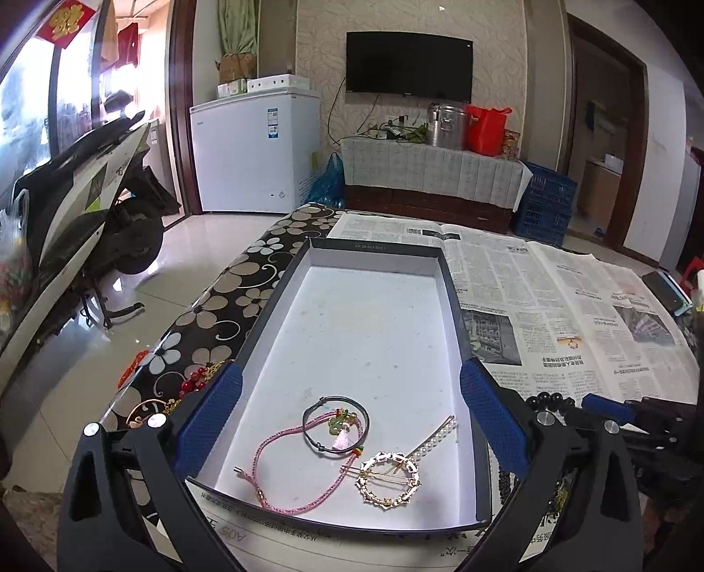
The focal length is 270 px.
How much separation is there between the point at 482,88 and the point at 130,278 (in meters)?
2.547

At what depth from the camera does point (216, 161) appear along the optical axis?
153.3 centimetres

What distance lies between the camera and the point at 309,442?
16.7 cm

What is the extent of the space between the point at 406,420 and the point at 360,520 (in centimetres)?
8.3

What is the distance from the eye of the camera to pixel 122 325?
2.797ft

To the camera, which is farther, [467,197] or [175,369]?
[467,197]

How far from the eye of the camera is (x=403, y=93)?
151.8 centimetres

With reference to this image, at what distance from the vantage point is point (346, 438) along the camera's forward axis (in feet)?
0.559

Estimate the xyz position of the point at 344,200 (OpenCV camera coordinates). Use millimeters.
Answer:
(-28, -603, 1778)

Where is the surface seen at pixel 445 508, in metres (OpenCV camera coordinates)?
(0.062, 0.141, 0.123)

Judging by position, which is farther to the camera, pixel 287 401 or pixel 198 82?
pixel 198 82

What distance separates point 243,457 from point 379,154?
65.91 inches

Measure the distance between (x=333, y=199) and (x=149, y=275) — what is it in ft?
4.097

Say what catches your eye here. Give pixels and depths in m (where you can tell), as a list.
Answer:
- gold ring-shaped clip (389, 482)
- pink cord bracelet (281, 466)
- green charm (336, 422): 0.178 m
- floral tablecloth (229, 299): 0.300 m
- scooter (87, 198)
- pearl hairpin (436, 440): 0.165 m

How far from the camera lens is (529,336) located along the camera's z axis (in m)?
0.249

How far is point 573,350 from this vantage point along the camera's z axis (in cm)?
22.2

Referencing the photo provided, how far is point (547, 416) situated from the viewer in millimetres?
60

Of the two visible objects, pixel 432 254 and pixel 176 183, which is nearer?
pixel 432 254
